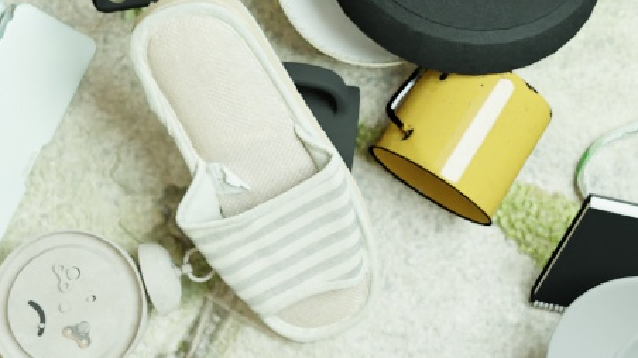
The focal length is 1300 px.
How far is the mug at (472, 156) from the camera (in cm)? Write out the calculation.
Edge pixels: (517, 74), (439, 206)
Actual size ≈ 10.7 cm
Size in the image = √((517 − 439)² + (206 − 74)²) = 153 px
Depth = focal length × actual size / size in the image = 1300 × 10.7 / 153 = 90.9 cm
